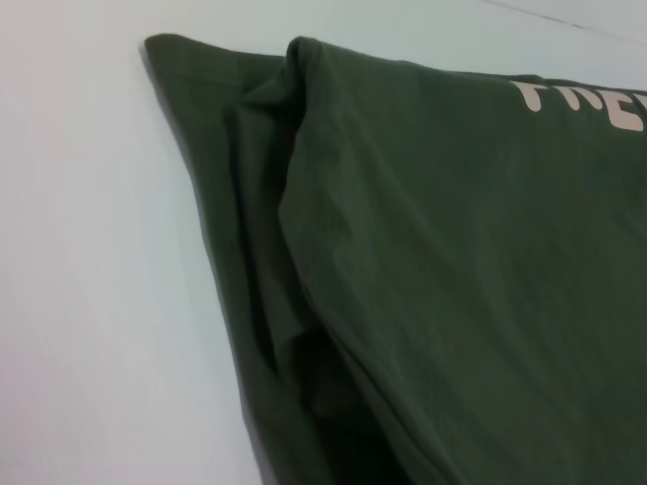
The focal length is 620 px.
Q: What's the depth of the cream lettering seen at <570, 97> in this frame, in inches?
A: 14.2 inches
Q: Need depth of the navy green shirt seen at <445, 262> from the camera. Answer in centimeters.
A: 25.5 centimeters
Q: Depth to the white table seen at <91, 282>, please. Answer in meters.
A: 0.199 meters
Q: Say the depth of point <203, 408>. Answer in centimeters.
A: 19.5 centimeters
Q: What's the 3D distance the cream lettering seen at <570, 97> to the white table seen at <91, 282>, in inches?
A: 11.3 inches
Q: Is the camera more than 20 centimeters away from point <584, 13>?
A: Yep
